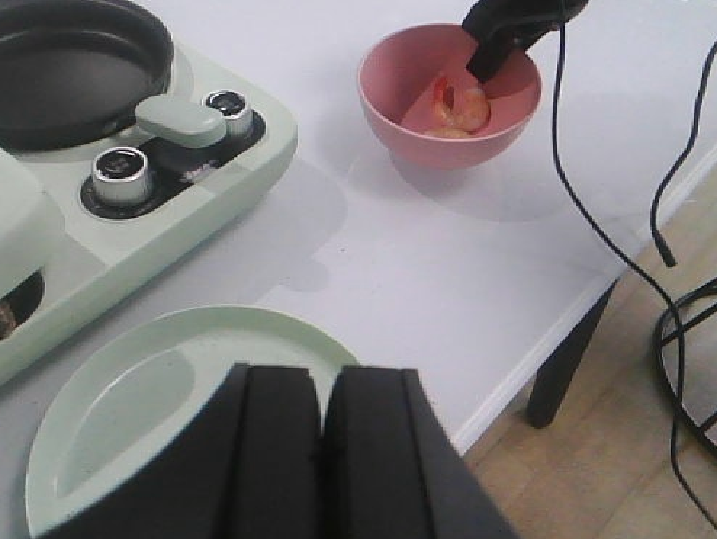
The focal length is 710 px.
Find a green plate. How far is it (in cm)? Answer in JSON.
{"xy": [145, 382], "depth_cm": 40.1}
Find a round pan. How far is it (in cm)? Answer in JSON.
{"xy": [45, 69], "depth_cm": 51.2}
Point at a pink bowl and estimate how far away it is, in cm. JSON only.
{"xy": [404, 63], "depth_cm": 55.1}
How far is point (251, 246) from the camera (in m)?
0.48
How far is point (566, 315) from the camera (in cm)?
46.2
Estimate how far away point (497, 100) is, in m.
0.56
